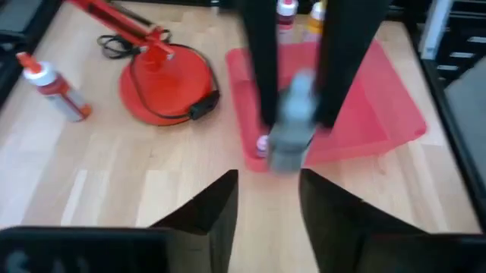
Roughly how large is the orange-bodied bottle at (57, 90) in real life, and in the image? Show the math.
True span: about 11.7 cm
Endpoints: (20, 53), (85, 118)
Apparent span = sqrt((85 - 20)^2 + (118 - 53)^2) = 92 px
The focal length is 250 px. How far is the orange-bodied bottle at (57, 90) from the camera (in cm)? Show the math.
Distance = focal length * true span / apparent span = 250 * 11.7 / 92 = 31.8 cm
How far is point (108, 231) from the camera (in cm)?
3.6
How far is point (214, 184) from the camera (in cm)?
8.8
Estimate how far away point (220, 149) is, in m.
0.37
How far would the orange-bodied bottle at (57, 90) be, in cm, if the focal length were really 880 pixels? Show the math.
Distance = focal length * true span / apparent span = 880 * 11.7 / 92 = 111.9 cm
